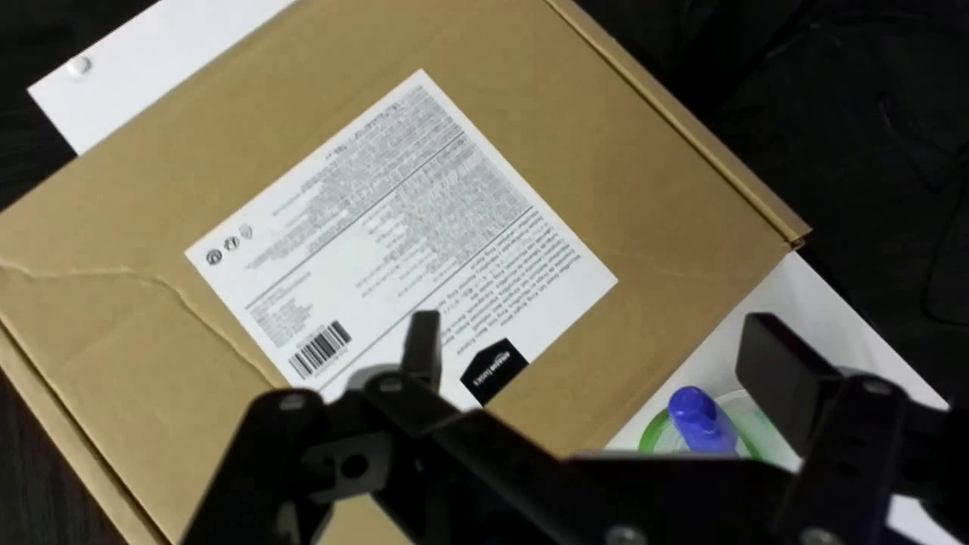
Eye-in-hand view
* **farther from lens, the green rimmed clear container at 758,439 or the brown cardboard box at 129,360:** green rimmed clear container
